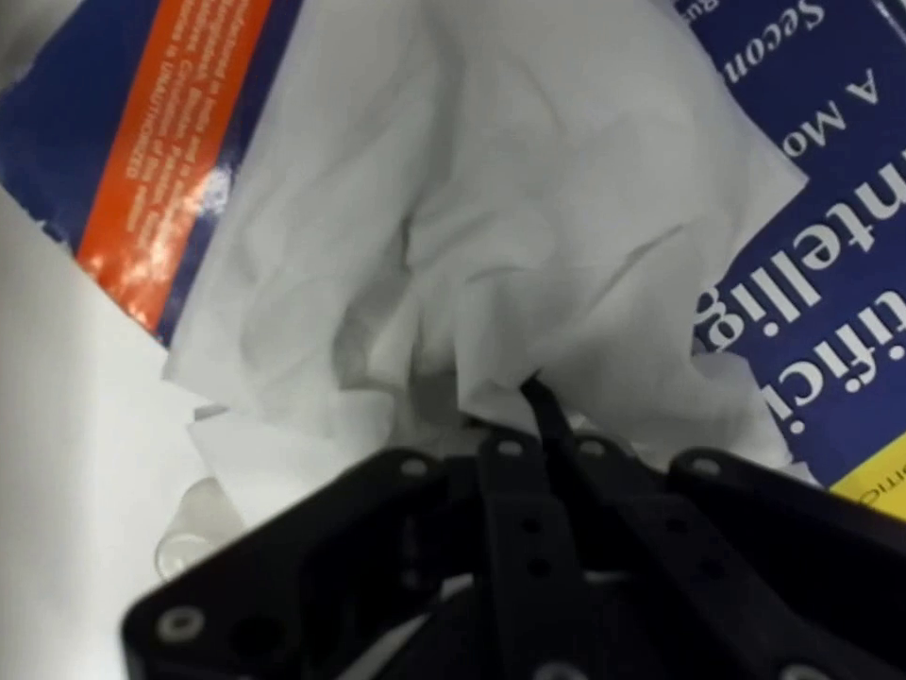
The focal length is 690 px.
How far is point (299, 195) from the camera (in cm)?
15.0
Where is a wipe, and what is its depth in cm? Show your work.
Position in the image: (512, 178)
Endpoints: (206, 261), (729, 261)
Apparent size = 729 - 206 = 523 px
Real size ≈ 11.7 cm
Distance from the camera = focal length * real size / apparent size = 690 * 11.7 / 523 = 15.4 cm
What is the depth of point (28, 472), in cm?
23.4
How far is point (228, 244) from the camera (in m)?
0.153
